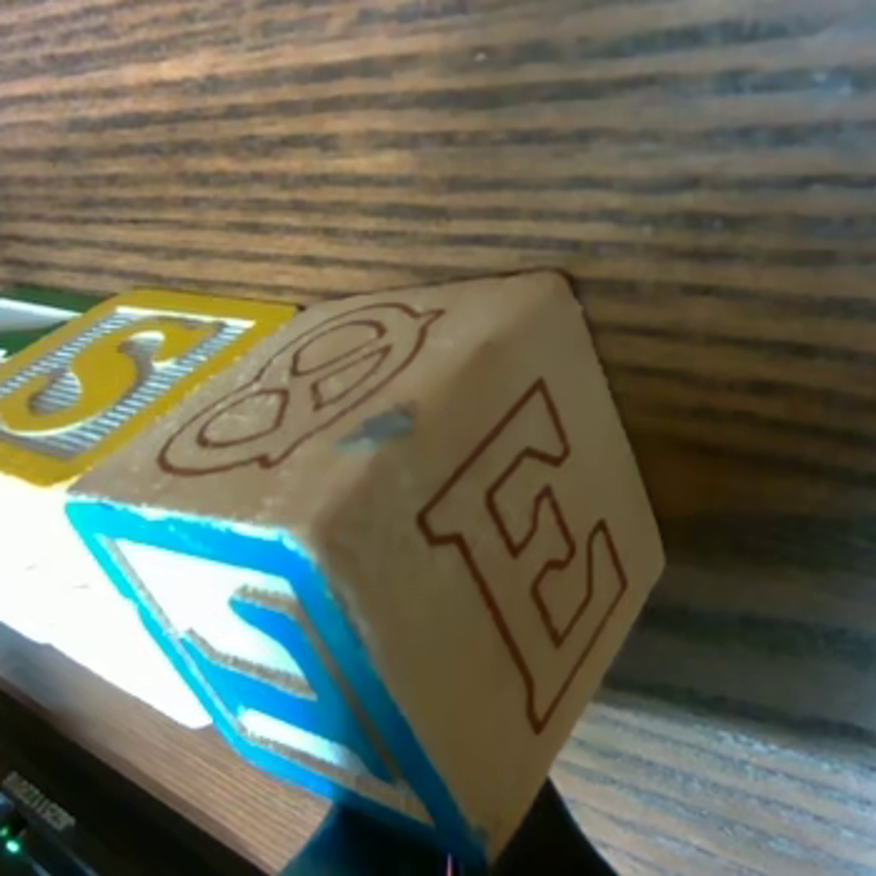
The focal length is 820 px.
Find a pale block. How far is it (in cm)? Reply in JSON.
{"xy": [371, 534], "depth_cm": 4.7}
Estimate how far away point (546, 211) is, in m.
0.058
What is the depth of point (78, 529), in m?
0.062
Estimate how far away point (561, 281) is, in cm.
6.0
